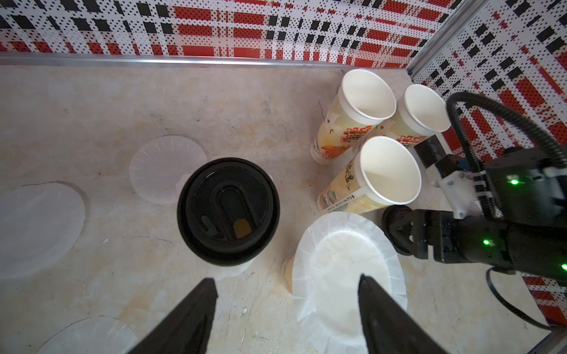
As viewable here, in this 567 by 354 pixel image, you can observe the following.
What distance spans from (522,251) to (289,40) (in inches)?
22.26

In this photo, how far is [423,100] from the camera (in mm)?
333

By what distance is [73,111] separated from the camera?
0.34m

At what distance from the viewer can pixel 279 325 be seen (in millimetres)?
305

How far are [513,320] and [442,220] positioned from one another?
369 mm

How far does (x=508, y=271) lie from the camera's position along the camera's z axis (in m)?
0.23

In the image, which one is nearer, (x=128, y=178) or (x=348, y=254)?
(x=348, y=254)

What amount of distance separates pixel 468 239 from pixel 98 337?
485 mm

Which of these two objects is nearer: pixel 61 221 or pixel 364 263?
pixel 364 263

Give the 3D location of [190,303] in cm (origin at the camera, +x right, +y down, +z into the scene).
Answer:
(-3.7, 4.6, 7.7)

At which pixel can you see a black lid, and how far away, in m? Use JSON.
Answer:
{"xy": [228, 211], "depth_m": 0.165}

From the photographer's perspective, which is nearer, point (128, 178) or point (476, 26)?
point (128, 178)

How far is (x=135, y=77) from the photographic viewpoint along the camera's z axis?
0.40 metres

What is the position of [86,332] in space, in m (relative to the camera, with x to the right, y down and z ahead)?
(-0.250, 0.184, 0.248)

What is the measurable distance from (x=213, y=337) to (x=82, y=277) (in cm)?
19.1

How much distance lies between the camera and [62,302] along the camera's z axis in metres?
0.25

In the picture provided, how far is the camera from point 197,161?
35.6 centimetres

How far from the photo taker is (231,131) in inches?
15.94
